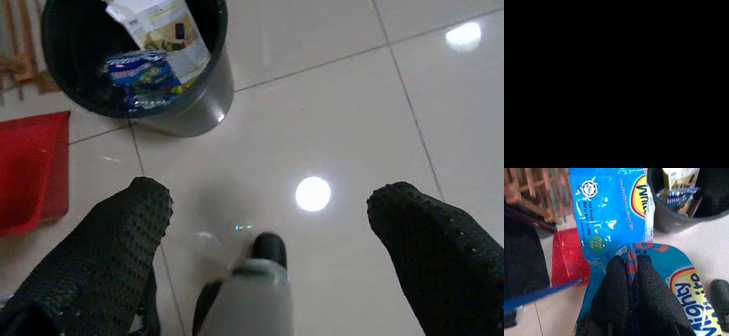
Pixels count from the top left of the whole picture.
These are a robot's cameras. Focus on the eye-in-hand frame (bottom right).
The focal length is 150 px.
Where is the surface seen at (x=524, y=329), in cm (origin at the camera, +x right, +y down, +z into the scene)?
(-41.5, 35.0, 66.8)

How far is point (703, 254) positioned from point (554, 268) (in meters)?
0.600

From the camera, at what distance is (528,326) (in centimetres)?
66.6

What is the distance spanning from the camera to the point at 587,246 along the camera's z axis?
0.119 metres

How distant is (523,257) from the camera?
1.740 ft

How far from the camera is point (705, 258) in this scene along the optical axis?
59.6cm

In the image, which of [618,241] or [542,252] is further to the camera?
[542,252]

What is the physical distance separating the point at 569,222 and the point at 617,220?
606mm

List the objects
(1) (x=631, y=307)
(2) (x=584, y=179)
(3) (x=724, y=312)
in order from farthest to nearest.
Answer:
(3) (x=724, y=312) → (2) (x=584, y=179) → (1) (x=631, y=307)

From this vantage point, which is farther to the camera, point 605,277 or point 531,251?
point 531,251

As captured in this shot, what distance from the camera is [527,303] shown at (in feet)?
0.727

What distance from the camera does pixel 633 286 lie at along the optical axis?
0.231ft

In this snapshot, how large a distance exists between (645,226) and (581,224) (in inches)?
1.99

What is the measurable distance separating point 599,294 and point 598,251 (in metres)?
0.057

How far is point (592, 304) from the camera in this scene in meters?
0.064

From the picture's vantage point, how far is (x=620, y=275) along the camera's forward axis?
0.071m

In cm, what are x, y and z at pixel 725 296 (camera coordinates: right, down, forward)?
(42.0, 17.4, 56.8)
